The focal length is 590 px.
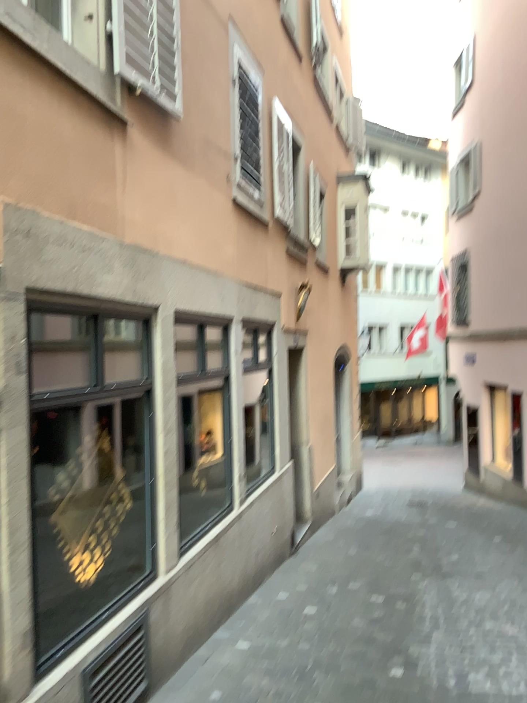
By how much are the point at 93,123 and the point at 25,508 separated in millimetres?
1875

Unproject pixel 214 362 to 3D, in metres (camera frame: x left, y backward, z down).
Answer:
(0.40, -4.67, 0.10)

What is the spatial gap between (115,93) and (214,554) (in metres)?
3.22

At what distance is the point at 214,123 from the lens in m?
4.71

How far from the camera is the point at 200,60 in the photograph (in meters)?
4.43

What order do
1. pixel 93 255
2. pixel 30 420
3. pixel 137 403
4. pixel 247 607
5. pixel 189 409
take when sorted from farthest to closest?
pixel 247 607, pixel 189 409, pixel 137 403, pixel 93 255, pixel 30 420

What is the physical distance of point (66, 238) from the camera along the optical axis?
2.71m

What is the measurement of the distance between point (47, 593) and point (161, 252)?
208 cm

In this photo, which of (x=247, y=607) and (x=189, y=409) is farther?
(x=247, y=607)

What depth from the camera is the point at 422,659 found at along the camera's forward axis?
3.96m

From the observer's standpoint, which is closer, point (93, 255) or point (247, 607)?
point (93, 255)

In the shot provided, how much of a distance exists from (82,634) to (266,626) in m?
1.98

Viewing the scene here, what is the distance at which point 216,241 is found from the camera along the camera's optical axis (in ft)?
15.2

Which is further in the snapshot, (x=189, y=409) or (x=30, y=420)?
(x=189, y=409)

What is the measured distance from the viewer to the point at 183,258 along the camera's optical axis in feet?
13.4

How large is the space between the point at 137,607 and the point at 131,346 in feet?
4.91

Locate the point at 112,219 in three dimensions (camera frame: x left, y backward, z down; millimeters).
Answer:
(816, -3150, -696)

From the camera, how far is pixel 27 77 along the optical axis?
246 centimetres

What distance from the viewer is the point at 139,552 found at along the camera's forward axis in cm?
356

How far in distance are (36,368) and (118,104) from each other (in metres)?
1.52

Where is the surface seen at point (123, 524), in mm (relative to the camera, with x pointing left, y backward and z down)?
(813, -3383, 1009)

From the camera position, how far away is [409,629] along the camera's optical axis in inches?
173

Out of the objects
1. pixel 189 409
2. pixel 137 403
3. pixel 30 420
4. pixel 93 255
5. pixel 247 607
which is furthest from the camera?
pixel 247 607
